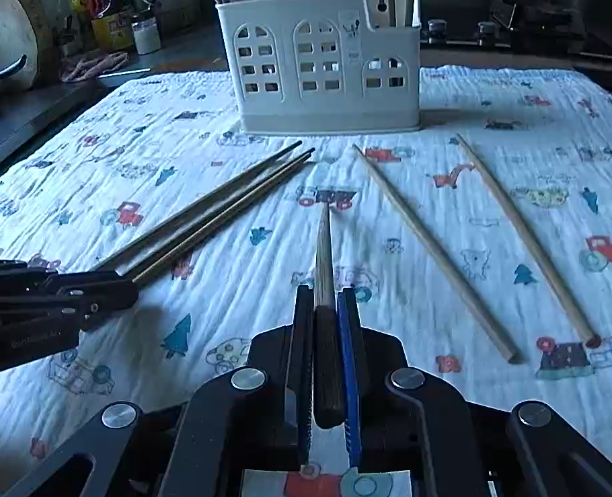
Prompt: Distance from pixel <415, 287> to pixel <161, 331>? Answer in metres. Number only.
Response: 0.15

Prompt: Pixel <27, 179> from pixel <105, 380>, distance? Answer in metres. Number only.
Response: 0.33

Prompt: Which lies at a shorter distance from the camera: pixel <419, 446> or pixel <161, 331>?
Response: pixel <419, 446>

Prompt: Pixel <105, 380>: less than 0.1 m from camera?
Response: no

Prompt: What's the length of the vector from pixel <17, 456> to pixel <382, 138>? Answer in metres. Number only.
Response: 0.40

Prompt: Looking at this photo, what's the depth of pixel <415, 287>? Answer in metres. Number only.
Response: 0.24

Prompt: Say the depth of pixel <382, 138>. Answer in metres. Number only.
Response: 0.39

